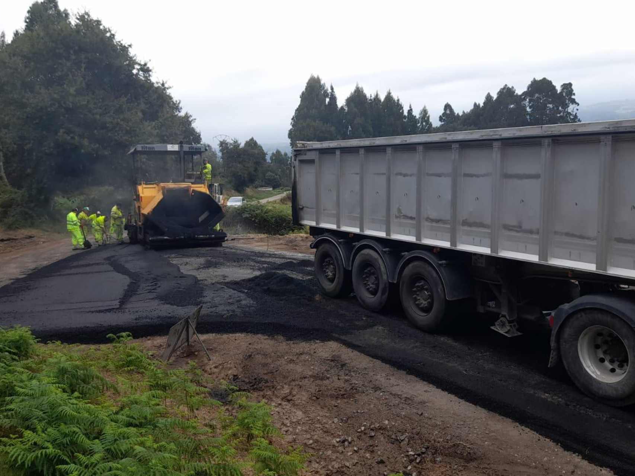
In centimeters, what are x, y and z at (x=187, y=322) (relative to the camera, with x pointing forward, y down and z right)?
(730, 107, -165)

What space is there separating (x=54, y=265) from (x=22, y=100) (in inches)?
635

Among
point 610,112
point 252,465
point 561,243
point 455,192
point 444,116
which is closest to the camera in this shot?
point 252,465

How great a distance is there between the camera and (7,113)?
28429 millimetres

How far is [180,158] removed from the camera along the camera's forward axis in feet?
57.5

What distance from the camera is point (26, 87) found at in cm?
2833

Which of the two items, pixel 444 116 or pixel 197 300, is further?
pixel 444 116

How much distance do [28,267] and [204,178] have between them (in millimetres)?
5431

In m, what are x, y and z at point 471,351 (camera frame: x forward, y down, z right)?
(7.09, 1.39, 1.88)

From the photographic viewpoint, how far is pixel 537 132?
20.1 ft

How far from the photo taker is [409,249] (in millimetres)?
8410

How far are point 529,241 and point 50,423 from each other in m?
4.96

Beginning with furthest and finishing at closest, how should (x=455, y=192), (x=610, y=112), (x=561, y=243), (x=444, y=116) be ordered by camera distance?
(x=444, y=116) > (x=610, y=112) > (x=455, y=192) > (x=561, y=243)

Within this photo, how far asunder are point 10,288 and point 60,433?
924cm

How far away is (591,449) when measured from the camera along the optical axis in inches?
183

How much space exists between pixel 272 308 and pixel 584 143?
5281 millimetres

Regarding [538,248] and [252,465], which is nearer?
[252,465]

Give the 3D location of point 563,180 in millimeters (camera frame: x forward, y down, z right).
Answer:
(5946, -593, 2514)

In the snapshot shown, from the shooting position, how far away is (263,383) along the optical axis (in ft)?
20.9

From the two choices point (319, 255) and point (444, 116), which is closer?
point (319, 255)

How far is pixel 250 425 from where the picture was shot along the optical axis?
490 cm

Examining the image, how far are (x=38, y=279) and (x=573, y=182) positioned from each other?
11188mm

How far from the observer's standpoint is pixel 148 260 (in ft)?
47.7
